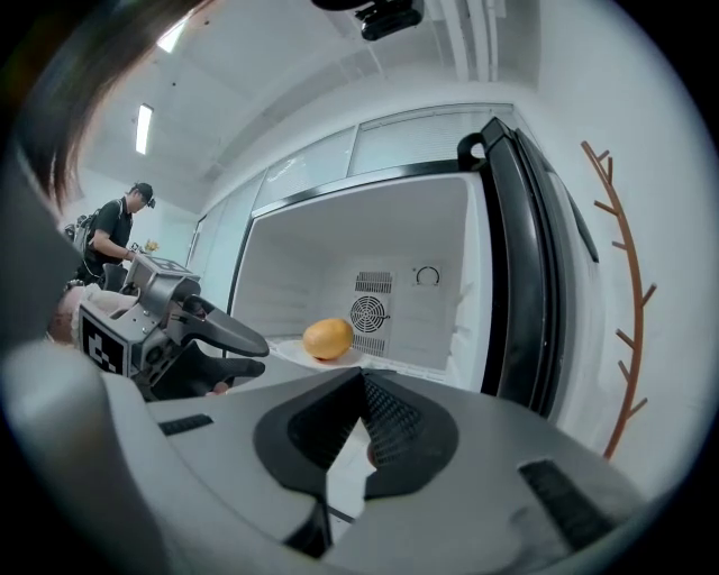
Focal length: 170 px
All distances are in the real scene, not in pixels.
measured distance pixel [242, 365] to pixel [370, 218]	25.1 centimeters
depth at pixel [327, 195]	20.4 centimeters
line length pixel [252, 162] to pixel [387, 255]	248.2 centimeters
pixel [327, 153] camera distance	103.3 centimeters
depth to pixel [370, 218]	24.0 centimeters
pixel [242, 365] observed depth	15.3 centimeters
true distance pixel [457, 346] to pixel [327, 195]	25.1 centimeters
